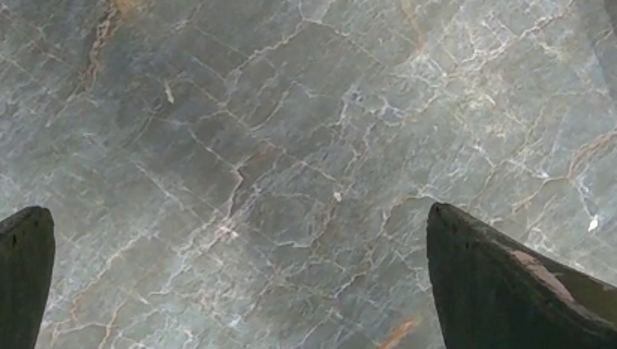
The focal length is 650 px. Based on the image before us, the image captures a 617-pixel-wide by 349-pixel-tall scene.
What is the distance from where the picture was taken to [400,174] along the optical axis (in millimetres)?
243

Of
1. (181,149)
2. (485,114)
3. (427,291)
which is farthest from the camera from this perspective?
(427,291)

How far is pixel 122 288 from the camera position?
234 mm

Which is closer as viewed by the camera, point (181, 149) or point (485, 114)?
point (181, 149)

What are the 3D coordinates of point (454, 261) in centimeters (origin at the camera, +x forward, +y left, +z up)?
(13.2, -2.8, -1.7)

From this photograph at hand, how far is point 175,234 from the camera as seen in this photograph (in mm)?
232

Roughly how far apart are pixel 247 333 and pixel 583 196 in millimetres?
141

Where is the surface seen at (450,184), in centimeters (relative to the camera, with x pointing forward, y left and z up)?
(24.9, -5.2, -0.4)

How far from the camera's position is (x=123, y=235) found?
0.227m

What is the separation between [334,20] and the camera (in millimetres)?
218

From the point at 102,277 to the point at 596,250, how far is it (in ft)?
0.640

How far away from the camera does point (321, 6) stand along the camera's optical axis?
21.5cm

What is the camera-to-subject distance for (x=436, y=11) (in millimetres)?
225

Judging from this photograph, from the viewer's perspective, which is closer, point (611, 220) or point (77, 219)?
point (77, 219)

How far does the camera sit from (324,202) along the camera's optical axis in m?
0.240

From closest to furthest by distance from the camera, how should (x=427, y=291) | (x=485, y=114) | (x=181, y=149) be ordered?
(x=181, y=149) < (x=485, y=114) < (x=427, y=291)

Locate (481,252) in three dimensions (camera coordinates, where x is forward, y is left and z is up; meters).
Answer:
(0.119, -0.030, -0.014)

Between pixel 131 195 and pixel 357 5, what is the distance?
0.333 ft

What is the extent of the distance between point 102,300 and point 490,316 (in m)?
0.161

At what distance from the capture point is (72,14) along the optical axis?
198mm

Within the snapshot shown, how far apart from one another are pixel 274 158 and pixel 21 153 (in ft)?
0.284

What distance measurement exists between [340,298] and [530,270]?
0.156 m

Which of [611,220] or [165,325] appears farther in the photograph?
[611,220]
